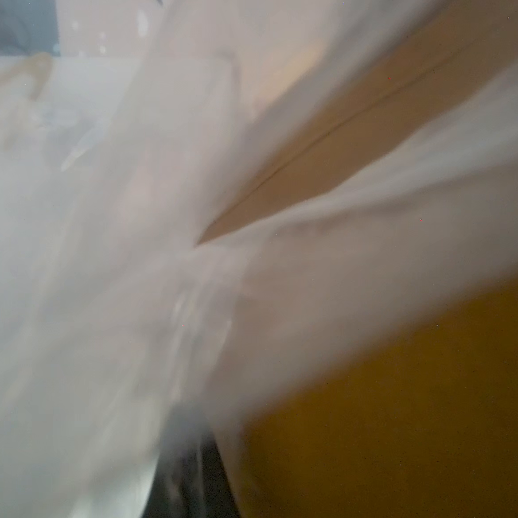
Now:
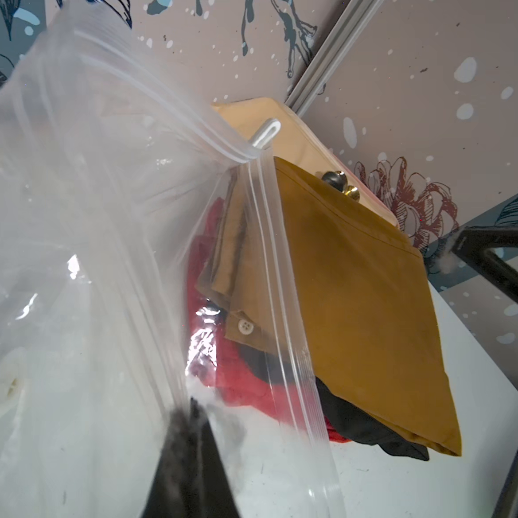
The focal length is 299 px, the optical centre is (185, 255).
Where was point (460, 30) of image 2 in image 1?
out of view
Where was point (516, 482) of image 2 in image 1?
out of view
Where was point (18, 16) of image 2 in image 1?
out of view
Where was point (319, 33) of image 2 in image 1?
out of view
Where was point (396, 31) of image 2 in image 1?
out of view
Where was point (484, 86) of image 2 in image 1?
out of view
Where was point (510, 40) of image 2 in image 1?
out of view
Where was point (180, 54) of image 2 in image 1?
out of view
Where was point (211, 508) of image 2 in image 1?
on the gripper
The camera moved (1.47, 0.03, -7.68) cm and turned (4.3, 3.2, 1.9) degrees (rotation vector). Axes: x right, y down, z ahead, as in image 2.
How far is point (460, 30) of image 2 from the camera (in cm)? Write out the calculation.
Match in image 1: out of view, so can't triangulate
Depth by eye: about 49.6 cm
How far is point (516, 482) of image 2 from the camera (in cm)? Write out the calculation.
Match in image 1: out of view, so can't triangulate
Depth by eye: about 41.1 cm
